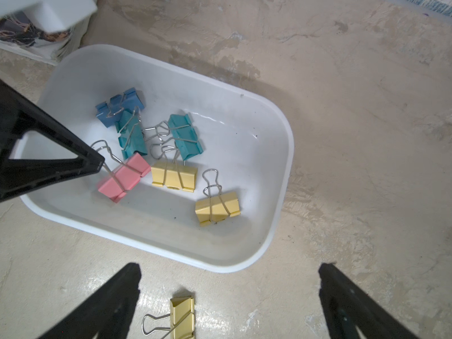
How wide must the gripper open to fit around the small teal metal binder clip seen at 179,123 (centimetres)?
2.8 centimetres
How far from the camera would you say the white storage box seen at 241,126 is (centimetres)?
25.4 centimetres
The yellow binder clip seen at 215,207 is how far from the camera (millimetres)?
222 millimetres
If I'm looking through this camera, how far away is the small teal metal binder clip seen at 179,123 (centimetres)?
25.0 centimetres
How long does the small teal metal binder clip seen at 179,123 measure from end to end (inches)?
2.3 inches
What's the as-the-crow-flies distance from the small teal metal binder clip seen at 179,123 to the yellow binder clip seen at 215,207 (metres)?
0.113 metres
